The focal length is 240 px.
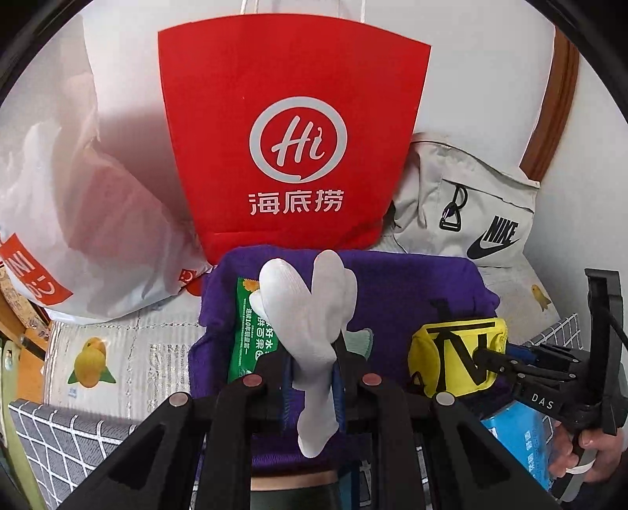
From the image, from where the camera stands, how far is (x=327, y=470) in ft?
0.394

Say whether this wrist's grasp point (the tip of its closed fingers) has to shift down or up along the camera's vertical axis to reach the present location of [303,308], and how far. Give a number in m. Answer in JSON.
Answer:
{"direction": "up", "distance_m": 0.020}

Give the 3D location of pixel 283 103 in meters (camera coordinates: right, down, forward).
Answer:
(-0.021, -0.134, 0.155)

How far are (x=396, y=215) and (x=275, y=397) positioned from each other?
0.983 feet

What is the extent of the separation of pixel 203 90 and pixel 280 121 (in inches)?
2.77

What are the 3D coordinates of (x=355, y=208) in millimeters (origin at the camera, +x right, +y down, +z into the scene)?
(49, -71, 256)

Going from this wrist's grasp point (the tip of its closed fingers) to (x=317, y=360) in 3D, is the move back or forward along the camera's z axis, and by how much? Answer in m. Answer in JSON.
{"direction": "back", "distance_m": 0.035}

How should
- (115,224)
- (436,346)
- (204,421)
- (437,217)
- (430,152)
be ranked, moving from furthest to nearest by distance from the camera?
(437,217) → (430,152) → (436,346) → (115,224) → (204,421)

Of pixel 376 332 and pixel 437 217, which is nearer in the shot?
pixel 376 332

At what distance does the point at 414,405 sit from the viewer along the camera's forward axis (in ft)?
0.217

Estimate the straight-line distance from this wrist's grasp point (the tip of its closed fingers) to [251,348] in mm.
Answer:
110

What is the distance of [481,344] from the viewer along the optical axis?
18.4cm

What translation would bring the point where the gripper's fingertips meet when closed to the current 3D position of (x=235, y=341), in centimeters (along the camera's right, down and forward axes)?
(-7.1, 3.2, 8.8)

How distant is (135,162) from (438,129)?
0.472m

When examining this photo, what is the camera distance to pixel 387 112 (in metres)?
0.172

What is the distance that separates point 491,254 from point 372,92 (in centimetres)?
30.4

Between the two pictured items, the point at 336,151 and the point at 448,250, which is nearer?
the point at 336,151

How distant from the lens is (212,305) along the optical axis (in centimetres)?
21.4

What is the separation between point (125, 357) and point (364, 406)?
0.856 feet

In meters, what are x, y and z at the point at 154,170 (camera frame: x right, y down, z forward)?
(-0.205, -0.136, 0.250)

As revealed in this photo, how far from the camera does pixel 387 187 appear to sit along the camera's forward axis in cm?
24.1

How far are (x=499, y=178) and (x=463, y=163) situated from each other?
82mm

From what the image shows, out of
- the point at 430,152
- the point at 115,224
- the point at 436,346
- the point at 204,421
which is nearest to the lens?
the point at 204,421

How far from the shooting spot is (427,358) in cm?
20.3

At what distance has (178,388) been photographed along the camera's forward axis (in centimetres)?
19.1

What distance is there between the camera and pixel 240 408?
61mm
